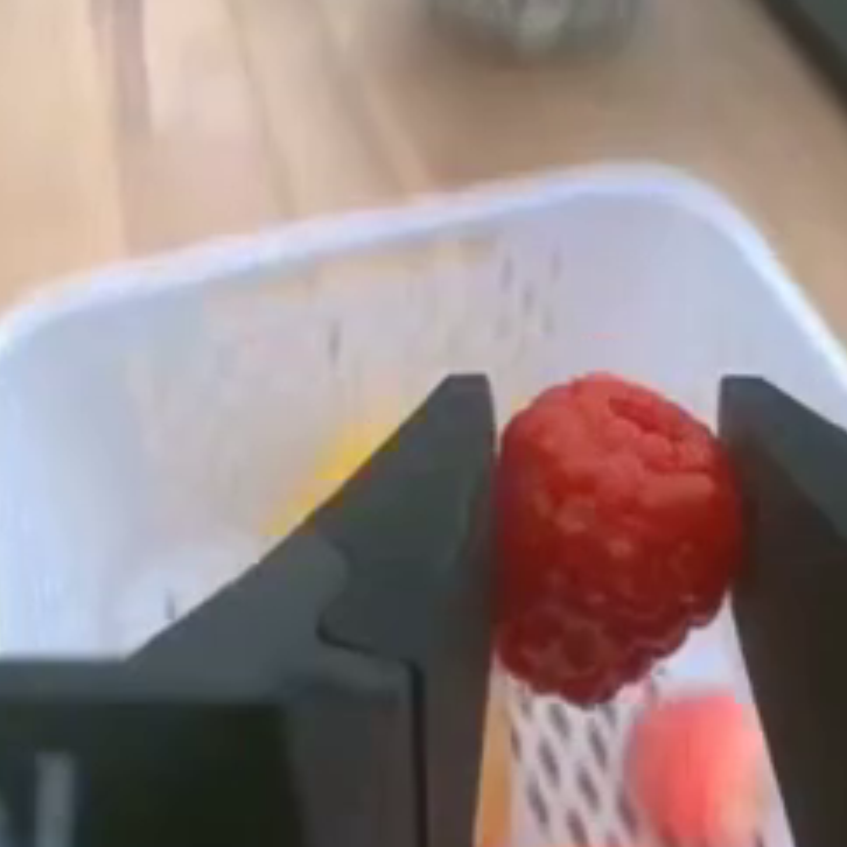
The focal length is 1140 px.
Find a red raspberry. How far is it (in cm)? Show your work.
Pixel: (617, 498)
Opposite edges: (617, 379), (617, 687)
Size in the image = 687 − 379 = 308 px
Real size ≈ 2.6 cm
Depth = focal length × real size / size in the image = 1140 × 2.6 / 308 = 9.6 cm
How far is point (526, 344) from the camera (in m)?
0.26
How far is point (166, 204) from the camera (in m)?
0.34
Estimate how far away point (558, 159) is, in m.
0.37
